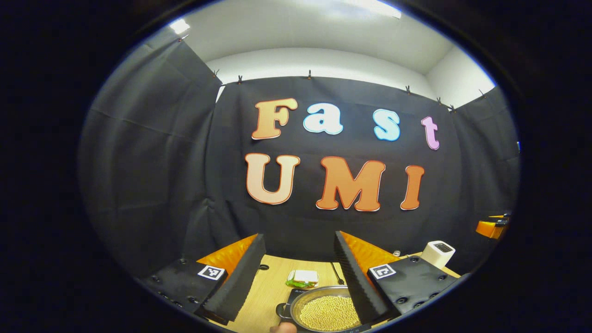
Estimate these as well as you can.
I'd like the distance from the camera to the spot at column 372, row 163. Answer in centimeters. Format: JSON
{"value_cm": 67.1}
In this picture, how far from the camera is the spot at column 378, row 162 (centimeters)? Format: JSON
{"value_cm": 66.5}
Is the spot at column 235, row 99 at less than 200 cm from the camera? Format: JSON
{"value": true}
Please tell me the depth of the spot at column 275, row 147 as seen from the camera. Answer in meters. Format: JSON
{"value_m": 0.765}
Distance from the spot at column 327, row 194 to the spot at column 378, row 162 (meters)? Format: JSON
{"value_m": 0.324}
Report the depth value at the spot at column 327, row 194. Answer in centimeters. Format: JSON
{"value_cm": 71.0}
